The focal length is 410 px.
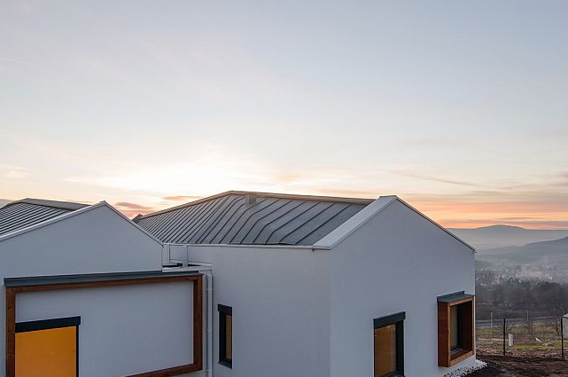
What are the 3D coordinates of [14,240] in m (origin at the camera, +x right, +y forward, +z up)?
(-5.32, 8.23, -1.12)

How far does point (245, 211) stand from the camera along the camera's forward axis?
1265cm

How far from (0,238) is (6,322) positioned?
1.61 metres

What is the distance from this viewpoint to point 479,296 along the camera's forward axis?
62.5 meters

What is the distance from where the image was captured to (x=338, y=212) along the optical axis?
10.2 m

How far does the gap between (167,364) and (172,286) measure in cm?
192

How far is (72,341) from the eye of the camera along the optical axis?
28.7ft

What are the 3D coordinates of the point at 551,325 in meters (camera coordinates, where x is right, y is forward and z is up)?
(30.21, 42.71, -15.59)

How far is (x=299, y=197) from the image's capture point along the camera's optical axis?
12194 millimetres

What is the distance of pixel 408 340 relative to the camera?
9.56 m

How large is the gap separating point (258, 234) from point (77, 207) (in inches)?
182

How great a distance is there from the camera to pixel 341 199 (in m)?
10.9

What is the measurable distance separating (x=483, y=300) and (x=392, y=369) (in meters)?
57.1

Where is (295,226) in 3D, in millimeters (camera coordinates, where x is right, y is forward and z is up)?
(318, 9985, -1030)

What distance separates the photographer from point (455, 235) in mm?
11761

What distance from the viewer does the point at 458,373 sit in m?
11.0
